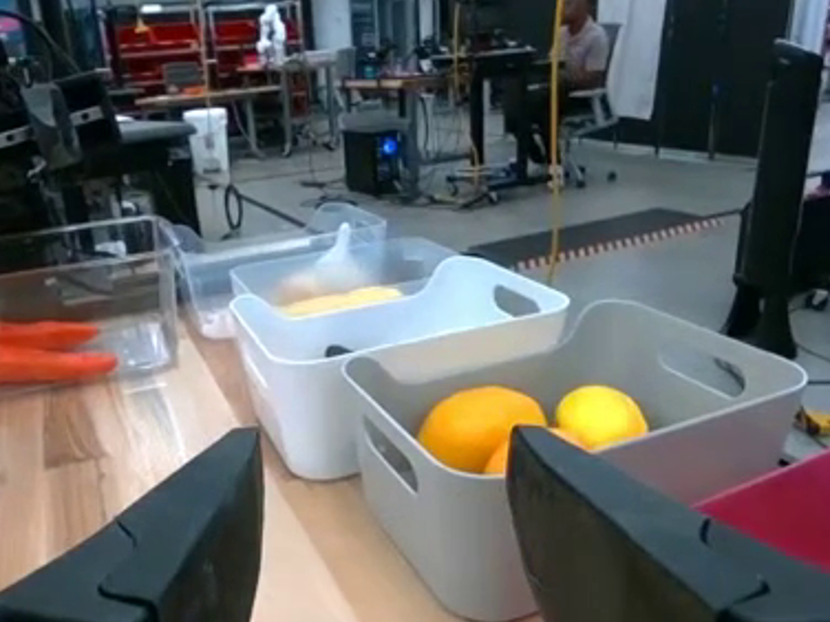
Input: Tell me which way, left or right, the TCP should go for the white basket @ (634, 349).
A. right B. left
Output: A
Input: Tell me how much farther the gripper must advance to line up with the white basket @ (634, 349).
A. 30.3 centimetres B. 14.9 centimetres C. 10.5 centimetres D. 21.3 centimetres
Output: A
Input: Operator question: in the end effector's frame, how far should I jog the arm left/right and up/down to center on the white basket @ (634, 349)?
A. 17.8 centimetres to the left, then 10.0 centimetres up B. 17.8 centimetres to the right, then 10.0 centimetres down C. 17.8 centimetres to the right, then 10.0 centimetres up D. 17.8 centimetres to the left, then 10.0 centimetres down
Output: B
